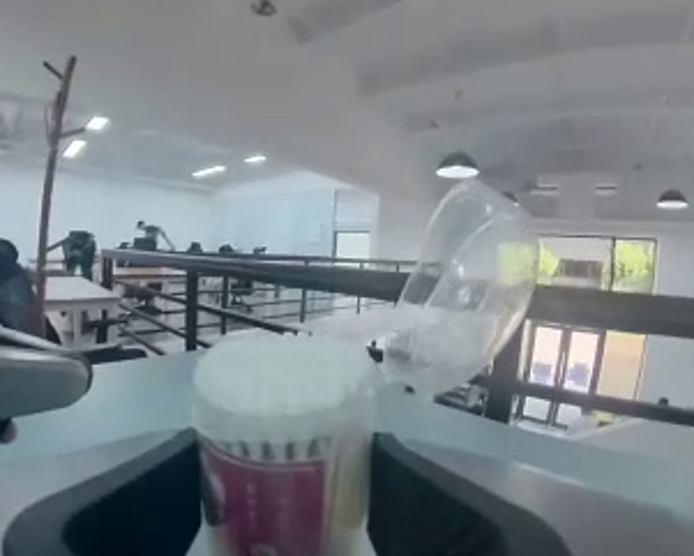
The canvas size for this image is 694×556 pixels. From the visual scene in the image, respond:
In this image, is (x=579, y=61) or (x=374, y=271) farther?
(x=579, y=61)

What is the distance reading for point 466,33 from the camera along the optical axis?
3525mm

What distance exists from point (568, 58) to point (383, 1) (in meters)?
2.269

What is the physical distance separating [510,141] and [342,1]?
3560mm

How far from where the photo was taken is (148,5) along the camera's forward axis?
8.007 ft

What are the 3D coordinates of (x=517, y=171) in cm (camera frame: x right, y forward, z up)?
(311.3, 595.8, 187.1)

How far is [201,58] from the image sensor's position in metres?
3.040

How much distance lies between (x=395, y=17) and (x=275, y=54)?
147.1 centimetres

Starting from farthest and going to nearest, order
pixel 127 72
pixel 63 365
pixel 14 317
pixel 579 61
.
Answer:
pixel 579 61, pixel 127 72, pixel 14 317, pixel 63 365

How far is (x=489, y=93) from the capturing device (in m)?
4.432

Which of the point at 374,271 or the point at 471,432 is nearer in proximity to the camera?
the point at 471,432

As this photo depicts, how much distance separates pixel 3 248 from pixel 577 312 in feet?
6.472

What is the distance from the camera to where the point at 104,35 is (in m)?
2.271

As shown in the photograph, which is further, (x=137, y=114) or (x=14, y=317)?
(x=137, y=114)

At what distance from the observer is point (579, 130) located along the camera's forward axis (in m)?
4.576

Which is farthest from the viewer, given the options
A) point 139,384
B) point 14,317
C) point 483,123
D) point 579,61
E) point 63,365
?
point 483,123

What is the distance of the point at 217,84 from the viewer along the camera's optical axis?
3273mm

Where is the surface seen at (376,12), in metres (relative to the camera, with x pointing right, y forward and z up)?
(0.420, 3.316, 2.924)

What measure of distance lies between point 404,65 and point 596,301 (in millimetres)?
4708

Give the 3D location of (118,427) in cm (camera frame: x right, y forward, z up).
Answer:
(-38.1, 49.1, -26.3)

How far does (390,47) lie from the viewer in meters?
3.976

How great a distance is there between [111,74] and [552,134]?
5888mm

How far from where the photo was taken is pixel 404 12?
3.343 meters
